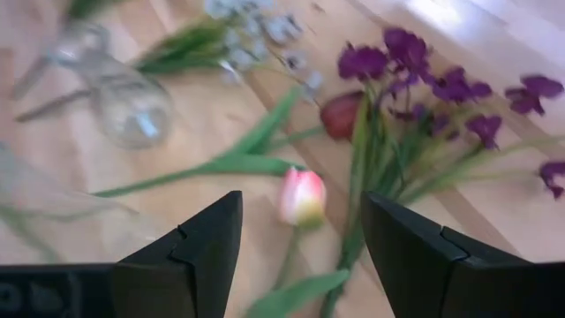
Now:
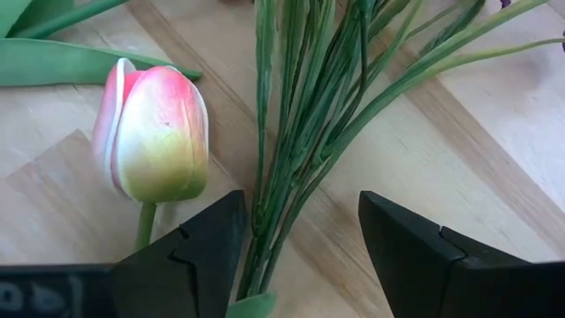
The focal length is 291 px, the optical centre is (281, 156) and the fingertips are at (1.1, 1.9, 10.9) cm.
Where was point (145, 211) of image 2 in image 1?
[293, 231]
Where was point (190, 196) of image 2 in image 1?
[315, 228]
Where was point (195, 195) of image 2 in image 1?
[317, 229]
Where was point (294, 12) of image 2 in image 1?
[369, 149]
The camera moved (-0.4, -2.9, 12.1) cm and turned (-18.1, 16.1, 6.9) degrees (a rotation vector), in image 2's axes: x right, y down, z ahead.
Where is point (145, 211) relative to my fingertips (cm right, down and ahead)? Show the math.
Match in image 1: (293, 231)
Lens distortion: small
Corrected for the turn = (293, 231) rotated by (18.1, -16.1, -6.9) degrees = (214, 141)
Parallax in y = 141 - 211 = -70 px
Pixels from centre = 141 - 156 = -15 px
Depth = (focal length * move down - pixels from centre * move ahead) / parallax = (291 * (-2.9) - (-15) * 12.1) / (-70) = (-843.9 - (-181.5)) / (-70) = -662.4 / (-70) = 9.5 cm
Right of the camera = (x - centre x) * depth / focal length = (145 - 281) * 9.5 / 291 = -4.4 cm
Down from the camera = (y - centre y) * depth / focal length = (211 - 156) * 9.5 / 291 = 1.8 cm
From the fingertips = (right, down, depth) - fingertips = (-4.4, 1.8, 9.5) - (1.1, 1.9, 10.9) = (-5.5, -0.1, -1.4) cm
Between the fingers? no
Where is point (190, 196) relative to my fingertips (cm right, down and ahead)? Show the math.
Match in image 1: (315, 228)
Lens distortion: small
Corrected for the turn = (315, 228) rotated by (18.1, -16.1, -6.9) degrees = (235, 135)
Parallax in y = 135 - 196 = -61 px
Pixels from centre = 135 - 156 = -21 px
Depth = (focal length * move down - pixels from centre * move ahead) / parallax = (291 * (-2.9) - (-21) * 12.1) / (-61) = (-843.9 - (-254.1)) / (-61) = -589.8 / (-61) = 9.7 cm
Right of the camera = (x - centre x) * depth / focal length = (190 - 281) * 9.7 / 291 = -3.0 cm
Down from the camera = (y - centre y) * depth / focal length = (196 - 156) * 9.7 / 291 = 1.3 cm
From the fingertips = (right, down, depth) - fingertips = (-3.0, 1.3, 9.7) - (1.1, 1.9, 10.9) = (-4.1, -0.6, -1.2) cm
Between the fingers? maybe
